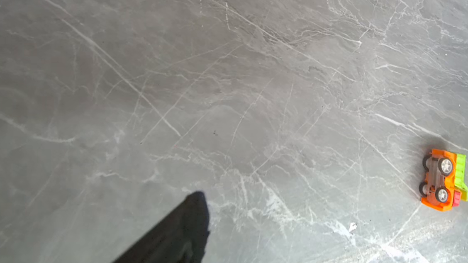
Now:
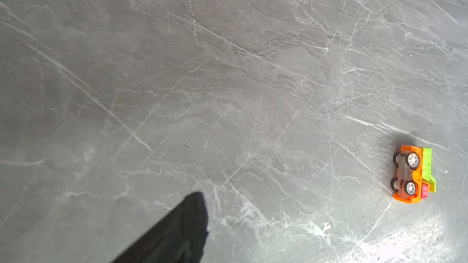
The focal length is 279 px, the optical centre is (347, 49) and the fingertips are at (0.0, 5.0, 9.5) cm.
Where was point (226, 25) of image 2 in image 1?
[258, 10]
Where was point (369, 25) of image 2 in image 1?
[404, 20]
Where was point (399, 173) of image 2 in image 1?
[430, 178]
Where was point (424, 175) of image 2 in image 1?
[456, 182]
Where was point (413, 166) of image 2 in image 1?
[446, 172]
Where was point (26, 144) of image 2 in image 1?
[59, 121]
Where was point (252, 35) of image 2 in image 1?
[284, 23]
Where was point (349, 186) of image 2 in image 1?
[377, 187]
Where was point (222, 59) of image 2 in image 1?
[253, 47]
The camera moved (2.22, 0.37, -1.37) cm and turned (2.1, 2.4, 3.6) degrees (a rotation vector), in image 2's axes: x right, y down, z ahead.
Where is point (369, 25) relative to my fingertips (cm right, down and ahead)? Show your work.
Same point in image 1: (404, 20)
Lens distortion: small
Corrected for the turn = (404, 20) rotated by (-2.1, -2.4, -3.6) degrees = (390, 27)
Parallax in x = 390 − 369 = 21 px
Pixels from centre = 390 − 347 = 43 px
Depth = (focal length × move right − pixels from centre × move ahead) ÷ parallax = (279 × 2.22 − 43 × (-1.37)) ÷ 21 = (619.38 − (-58.91)) ÷ 21 = 678.29 ÷ 21 = 32.3 cm
Right of the camera ≈ 2.6 cm
Down from the camera ≈ -2.6 cm
Offset = (right, down, depth) − fingertips = (2.6, -2.6, 32.3) − (0.0, 5.0, 9.5) = (2.6, -7.6, 22.8) cm
Between the fingers? no
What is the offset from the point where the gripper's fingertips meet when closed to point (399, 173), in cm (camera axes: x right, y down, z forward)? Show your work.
Same point in image 1: (430, 178)
Lens distortion: small
Corrected for the turn = (430, 178) rotated by (-2.1, -2.4, -3.6) degrees = (427, 184)
Parallax in x = 427 − 399 = 28 px
Pixels from centre = 427 − 347 = 80 px
Depth = (focal length × move right − pixels from centre × move ahead) ÷ parallax = (279 × 2.22 − 80 × (-1.37)) ÷ 28 = (619.38 − (-109.6)) ÷ 28 = 728.98 ÷ 28 = 26.0 cm
Right of the camera ≈ 4.9 cm
Down from the camera ≈ 10.9 cm
Offset = (right, down, depth) − fingertips = (4.9, 10.9, 26.0) − (0.0, 5.0, 9.5) = (4.9, 5.9, 16.5) cm
Between the fingers? no
